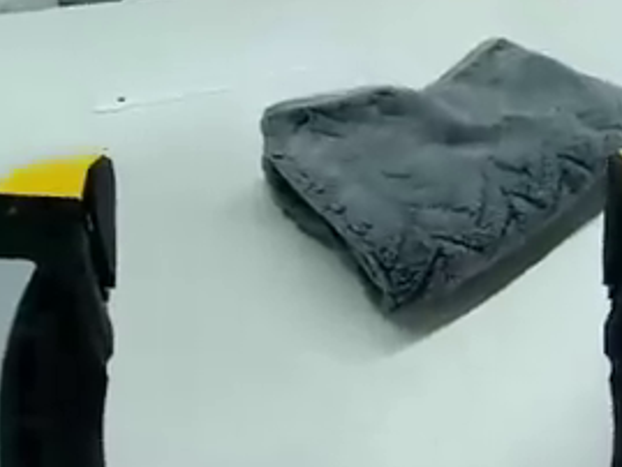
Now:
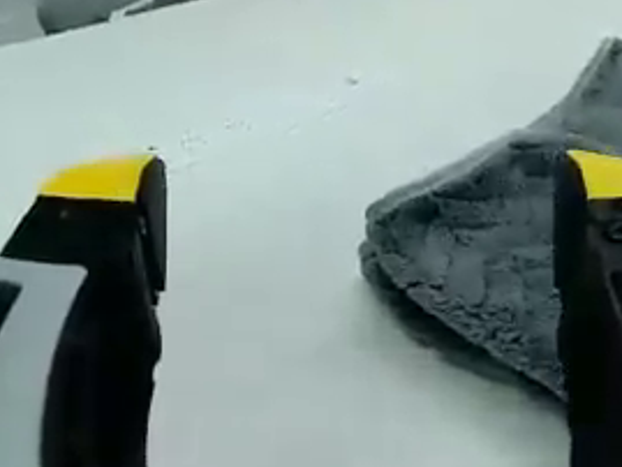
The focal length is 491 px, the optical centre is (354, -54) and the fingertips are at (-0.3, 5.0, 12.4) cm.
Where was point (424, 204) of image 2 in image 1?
[299, 113]
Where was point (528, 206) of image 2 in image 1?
[372, 130]
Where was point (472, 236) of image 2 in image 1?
[329, 141]
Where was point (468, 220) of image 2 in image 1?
[328, 129]
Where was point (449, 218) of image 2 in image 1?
[315, 126]
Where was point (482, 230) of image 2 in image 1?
[335, 137]
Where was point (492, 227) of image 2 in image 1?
[342, 137]
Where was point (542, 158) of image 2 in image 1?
[394, 102]
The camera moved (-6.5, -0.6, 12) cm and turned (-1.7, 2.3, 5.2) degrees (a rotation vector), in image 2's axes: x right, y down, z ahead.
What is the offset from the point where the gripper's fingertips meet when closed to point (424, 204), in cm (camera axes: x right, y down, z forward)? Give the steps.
Match in image 1: (299, 113)
Lens distortion: significant, but it mostly cancels in the depth
Without the rotation = (299, 113) rotated by (1.7, -2.3, -5.2) degrees = (294, 103)
Parallax in x = 294 − 424 = -130 px
Pixels from centre = 294 − 354 = -60 px
Depth = (focal length × move right − pixels from centre × move ahead) ÷ parallax = (491 × (-6.5) − (-60) × 12) ÷ (-130) = (-3191.5 − (-720)) ÷ (-130) = -2471.5 ÷ (-130) = 19.0 cm
Right of the camera ≈ 3.0 cm
Down from the camera ≈ 11.2 cm
From the fingertips = (right, down, depth) − fingertips = (3.0, 11.2, 19.0) − (-0.3, 5.0, 12.4) = (3.3, 6.2, 6.6) cm
Would closing now pinch that exact spot? no
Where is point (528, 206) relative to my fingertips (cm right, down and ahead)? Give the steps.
Match in image 1: (372, 130)
Lens distortion: too large to triangulate
Estimated depth ≈ 17.9 cm
Right of the camera ≈ 7.4 cm
Down from the camera ≈ 11.2 cm
From the fingertips = (right, down, depth) − fingertips = (7.4, 11.2, 17.9) − (-0.3, 5.0, 12.4) = (7.7, 6.2, 5.5) cm
Would closing now pinch that exact spot? no
